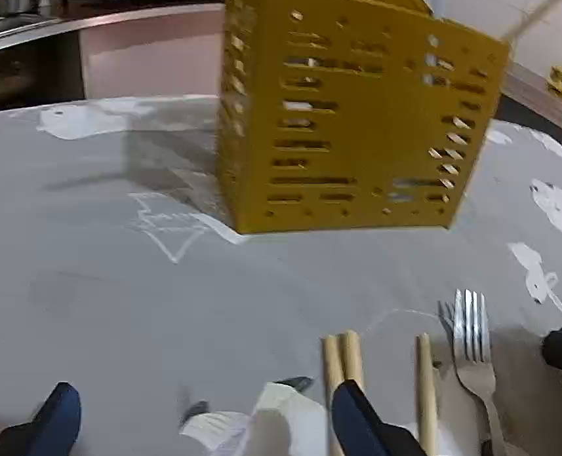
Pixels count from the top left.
### Estimate the camera's range to the surface at (x=181, y=57). Use a full sentence.
The estimated depth of the surface at (x=181, y=57) from the camera is 109.3 centimeters.

### what's the gap in depth from the surface at (x=124, y=416) to the surface at (x=488, y=358)
Use a full sentence.
Depth-wise, the surface at (x=488, y=358) exceeds the surface at (x=124, y=416) by 5.2 centimeters.

### i need the depth for the surface at (x=389, y=239)
Use a full sentence.
The z-distance from the camera to the surface at (x=389, y=239) is 23.8 centimeters.

### How far does the camera sit from the surface at (x=103, y=320)? Use a full sentence.
The surface at (x=103, y=320) appears at a camera distance of 15.6 centimeters.

